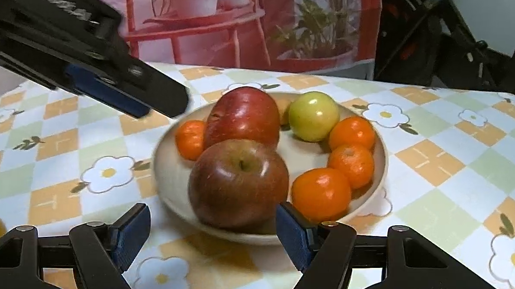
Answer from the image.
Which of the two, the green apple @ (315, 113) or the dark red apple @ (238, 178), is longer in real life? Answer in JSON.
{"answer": "dark red apple"}
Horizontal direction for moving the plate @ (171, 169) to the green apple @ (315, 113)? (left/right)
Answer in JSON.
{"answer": "right"}
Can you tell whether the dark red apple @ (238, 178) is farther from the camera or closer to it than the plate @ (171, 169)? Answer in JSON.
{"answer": "closer"}
